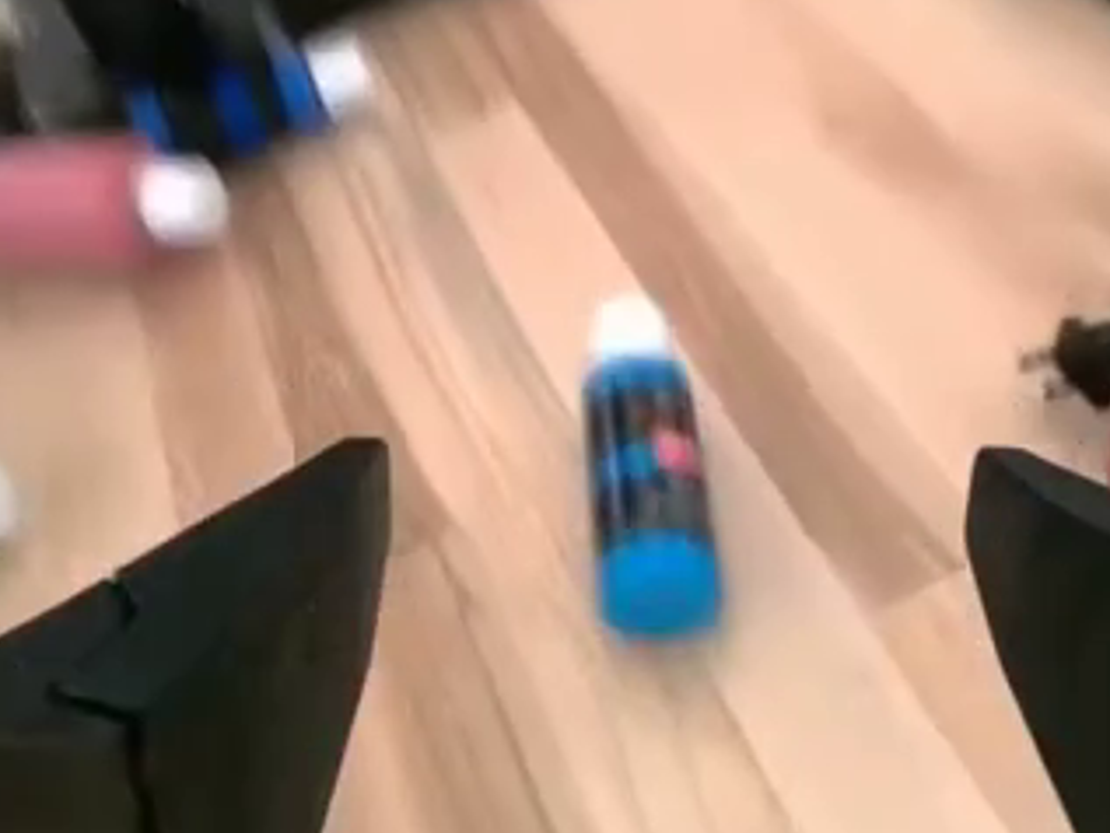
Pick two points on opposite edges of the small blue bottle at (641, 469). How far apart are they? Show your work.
Real size: about 3.1 cm
Edge pixels: (590, 475), (702, 463)
Size in the image = sqrt((702 - 590)^2 + (475 - 463)^2) = 113 px
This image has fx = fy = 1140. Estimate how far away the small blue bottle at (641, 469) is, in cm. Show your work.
Depth = focal length * real size / size in the image = 1140 * 3.1 / 113 = 31.3 cm
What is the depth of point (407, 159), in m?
0.48
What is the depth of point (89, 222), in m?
0.44
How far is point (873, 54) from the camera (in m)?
0.47
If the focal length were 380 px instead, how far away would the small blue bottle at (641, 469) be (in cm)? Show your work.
Depth = focal length * real size / size in the image = 380 * 3.1 / 113 = 10.4 cm
